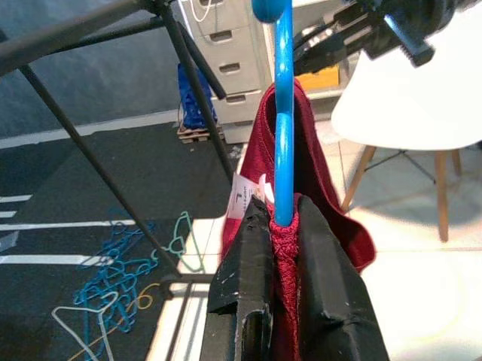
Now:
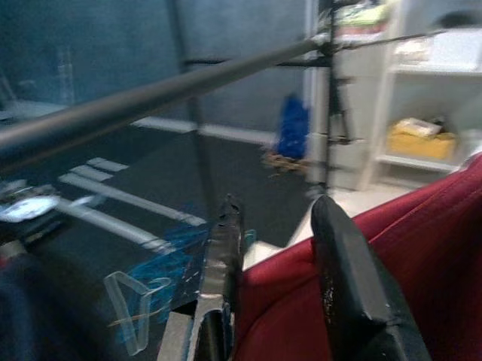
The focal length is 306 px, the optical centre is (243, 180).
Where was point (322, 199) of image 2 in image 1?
on the gripper
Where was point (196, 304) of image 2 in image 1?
on the gripper
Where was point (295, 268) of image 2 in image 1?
on the gripper
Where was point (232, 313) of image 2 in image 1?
on the gripper
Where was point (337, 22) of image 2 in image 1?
out of view
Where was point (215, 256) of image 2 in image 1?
on the gripper
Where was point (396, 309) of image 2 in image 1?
on the gripper
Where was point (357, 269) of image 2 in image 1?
on the gripper
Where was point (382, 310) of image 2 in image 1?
on the gripper
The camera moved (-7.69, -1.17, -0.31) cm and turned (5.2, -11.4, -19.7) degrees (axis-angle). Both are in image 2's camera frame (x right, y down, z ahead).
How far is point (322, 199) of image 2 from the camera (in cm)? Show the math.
Match in image 1: it moves with the camera, so can't triangulate
Depth ≈ 9.4 cm
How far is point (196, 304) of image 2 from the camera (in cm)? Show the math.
Match in image 1: it moves with the camera, so can't triangulate
Depth ≈ 6.2 cm
